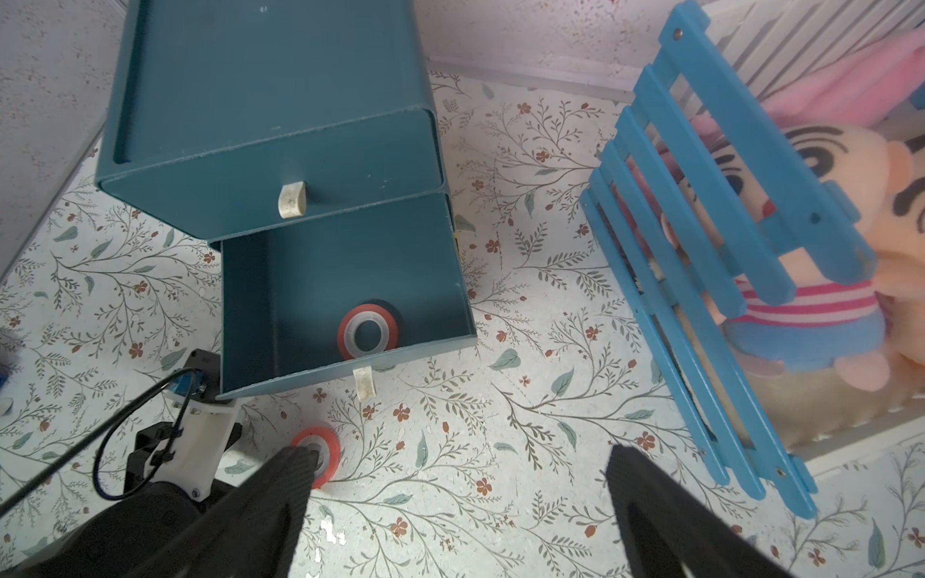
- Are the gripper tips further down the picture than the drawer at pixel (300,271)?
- Yes
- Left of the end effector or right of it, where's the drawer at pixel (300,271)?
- Left
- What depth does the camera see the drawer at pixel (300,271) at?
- 325 millimetres
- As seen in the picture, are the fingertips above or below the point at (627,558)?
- Above
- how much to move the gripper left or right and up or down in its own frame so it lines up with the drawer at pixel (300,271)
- Left by 161 millimetres and down by 48 millimetres
